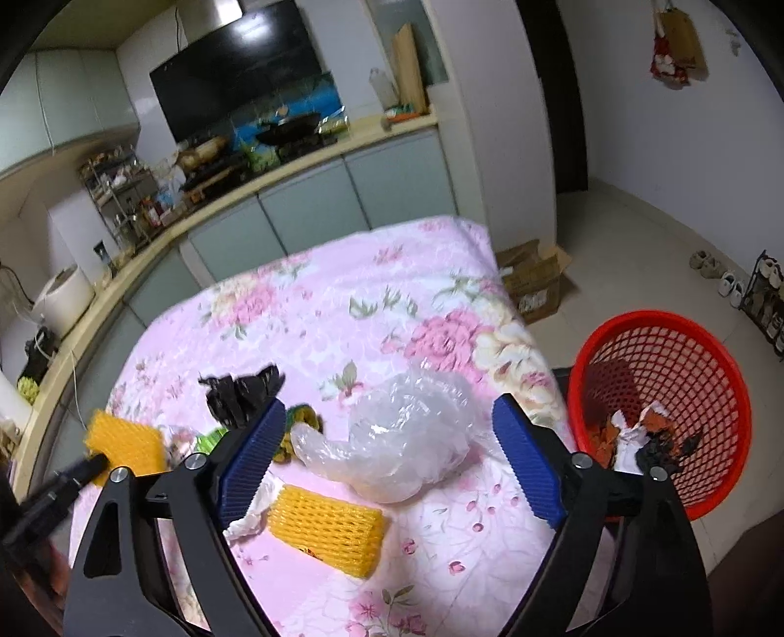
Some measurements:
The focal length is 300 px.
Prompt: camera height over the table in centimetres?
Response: Around 19.3 cm.

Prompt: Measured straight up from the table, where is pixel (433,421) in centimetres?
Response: Around 6.8 cm.

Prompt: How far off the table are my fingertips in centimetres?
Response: Around 8.4 cm.

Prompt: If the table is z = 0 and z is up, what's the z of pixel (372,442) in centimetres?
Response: Around 6.2 cm.

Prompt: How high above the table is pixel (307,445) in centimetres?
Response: Around 5.8 cm.

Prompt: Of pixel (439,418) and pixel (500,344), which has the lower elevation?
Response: Pixel (500,344).

